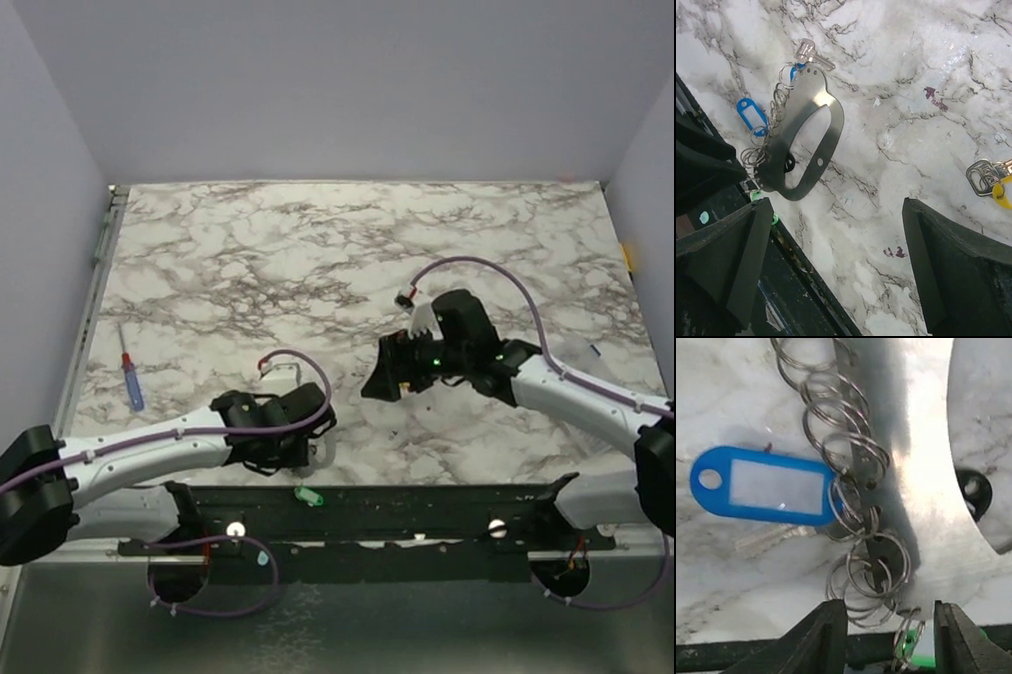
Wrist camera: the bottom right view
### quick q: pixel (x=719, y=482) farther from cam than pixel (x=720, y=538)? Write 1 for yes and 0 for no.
0

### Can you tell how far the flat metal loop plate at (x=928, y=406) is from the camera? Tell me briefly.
Its depth is about 15.5 cm.

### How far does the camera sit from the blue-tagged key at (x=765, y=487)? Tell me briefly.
15.3 cm from the camera.

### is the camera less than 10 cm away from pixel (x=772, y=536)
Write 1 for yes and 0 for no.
0

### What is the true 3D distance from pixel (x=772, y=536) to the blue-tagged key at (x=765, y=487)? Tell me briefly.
Just about 2.8 cm.

